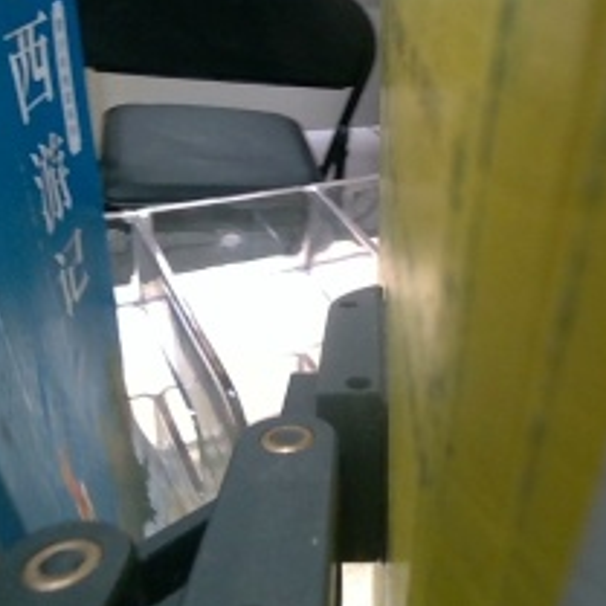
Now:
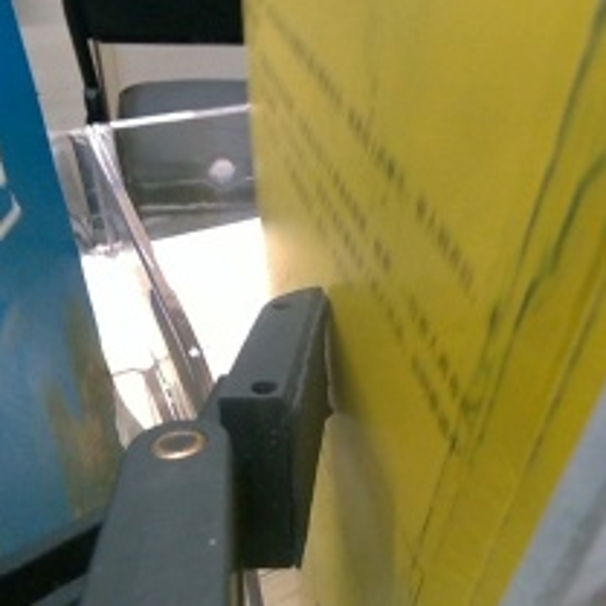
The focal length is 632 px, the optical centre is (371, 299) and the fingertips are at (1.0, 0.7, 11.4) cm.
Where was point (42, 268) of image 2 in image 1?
[96, 319]
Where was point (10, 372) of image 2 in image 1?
[83, 400]
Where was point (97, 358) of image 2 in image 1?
[121, 385]
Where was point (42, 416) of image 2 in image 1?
[98, 432]
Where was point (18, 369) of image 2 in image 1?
[86, 398]
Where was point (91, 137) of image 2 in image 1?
[136, 220]
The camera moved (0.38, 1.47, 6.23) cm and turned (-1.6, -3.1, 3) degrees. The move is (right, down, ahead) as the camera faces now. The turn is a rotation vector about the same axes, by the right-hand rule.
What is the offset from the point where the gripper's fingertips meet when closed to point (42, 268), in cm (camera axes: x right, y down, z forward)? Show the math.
Same point in image 1: (96, 319)
Lens distortion: small
With the camera's turn undone = (96, 319) rotated by (1.6, 3.1, -3) degrees = (137, 314)
Parallax in x = 137 - 42 = 95 px
Pixels from centre = 137 - 371 = -234 px
Depth = (focal length * move right - pixels from centre * move ahead) / parallax = (632 * 0.38 - (-234) * 6.23) / 95 = (240.16 - (-1457.82)) / 95 = 1697.98 / 95 = 17.9 cm
Right of the camera = (x - centre x) * depth / focal length = (42 - 371) * 17.9 / 632 = -9.3 cm
Down from the camera = (y - centre y) * depth / focal length = (268 - 299) * 17.9 / 632 = -0.9 cm
Offset = (right, down, depth) - fingertips = (-9.3, -0.9, 17.9) - (1.0, 0.7, 11.4) = (-10.3, -1.6, 6.5) cm
If I closed now, would that point be between the fingertips? no
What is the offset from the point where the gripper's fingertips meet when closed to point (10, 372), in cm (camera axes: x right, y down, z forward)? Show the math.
Same point in image 1: (83, 400)
Lens distortion: small
With the camera's turn undone = (83, 400) rotated by (1.6, 3.1, -3) degrees = (129, 394)
Parallax in x = 129 - 10 = 119 px
Pixels from centre = 129 - 371 = -242 px
Depth = (focal length * move right - pixels from centre * move ahead) / parallax = (632 * 0.38 - (-242) * 6.23) / 119 = (240.16 - (-1507.66)) / 119 = 1747.82 / 119 = 14.7 cm
Right of the camera = (x - centre x) * depth / focal length = (10 - 371) * 14.7 / 632 = -8.4 cm
Down from the camera = (y - centre y) * depth / focal length = (372 - 299) * 14.7 / 632 = 1.7 cm
Offset = (right, down, depth) - fingertips = (-8.4, 1.7, 14.7) - (1.0, 0.7, 11.4) = (-9.4, 1.0, 3.3) cm
If I closed now, would that point be between the fingertips? no
